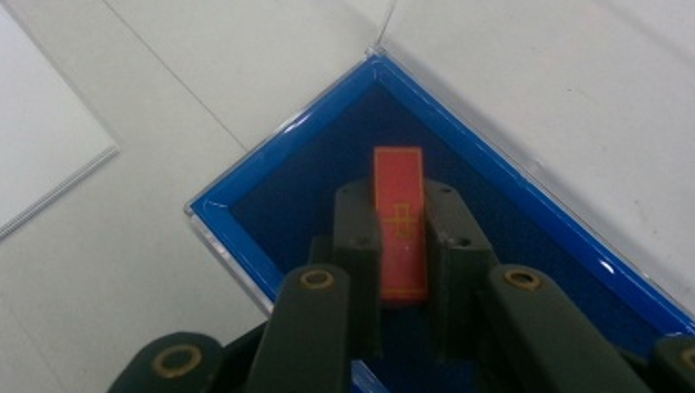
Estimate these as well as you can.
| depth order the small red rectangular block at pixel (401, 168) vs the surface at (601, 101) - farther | The surface at (601, 101). |
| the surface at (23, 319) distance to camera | 0.14 metres. |
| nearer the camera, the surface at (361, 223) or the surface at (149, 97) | The surface at (361, 223). |
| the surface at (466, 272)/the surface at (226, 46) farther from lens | The surface at (226, 46). |
